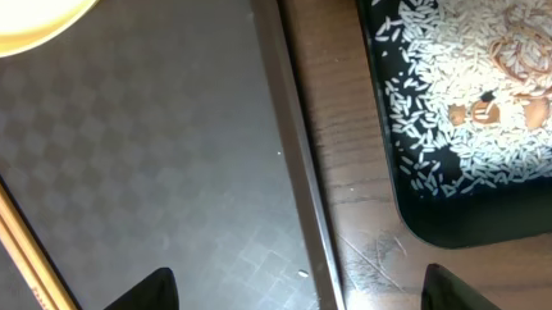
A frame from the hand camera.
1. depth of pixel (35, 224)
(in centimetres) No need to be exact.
25 centimetres, roughly.
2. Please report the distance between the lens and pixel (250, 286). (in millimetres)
240 millimetres, roughly.
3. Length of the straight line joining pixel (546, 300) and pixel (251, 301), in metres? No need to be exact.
Somewhere around 0.16 metres.
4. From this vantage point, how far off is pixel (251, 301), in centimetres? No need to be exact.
24 centimetres, roughly.
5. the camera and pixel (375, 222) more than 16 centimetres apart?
Yes.
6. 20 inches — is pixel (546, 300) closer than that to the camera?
Yes.
